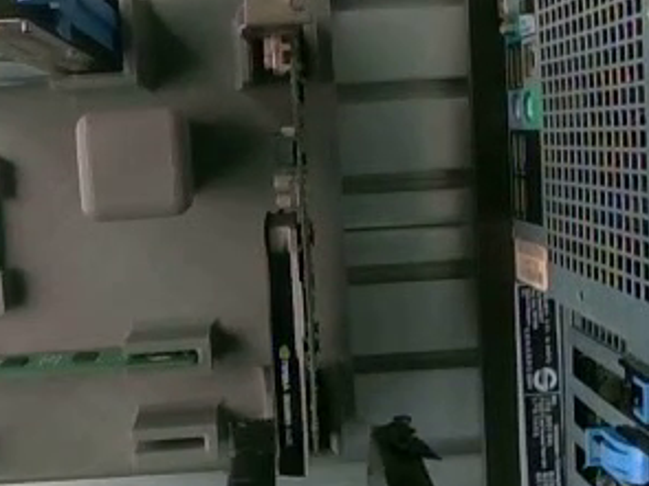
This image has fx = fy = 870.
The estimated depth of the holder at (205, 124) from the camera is 36.6 cm.
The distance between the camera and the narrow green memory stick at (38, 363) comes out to 35.5 cm.
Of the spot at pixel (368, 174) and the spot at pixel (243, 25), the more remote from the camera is the spot at pixel (368, 174).
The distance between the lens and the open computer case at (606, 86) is 26.5 cm.
